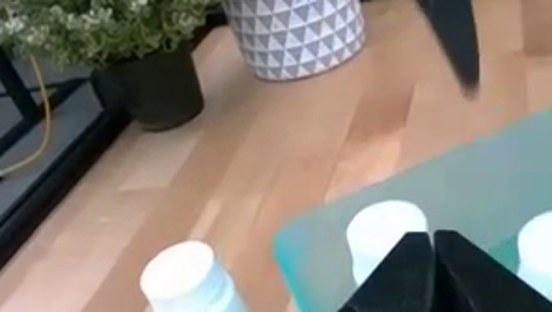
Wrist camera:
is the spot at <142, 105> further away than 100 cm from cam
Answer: No
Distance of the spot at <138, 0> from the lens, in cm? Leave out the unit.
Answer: 45.9
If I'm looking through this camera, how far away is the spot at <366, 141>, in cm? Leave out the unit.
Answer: 45.6
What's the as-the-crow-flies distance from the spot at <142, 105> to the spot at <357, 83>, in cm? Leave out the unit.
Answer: 19.3
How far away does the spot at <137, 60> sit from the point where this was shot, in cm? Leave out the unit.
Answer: 52.6
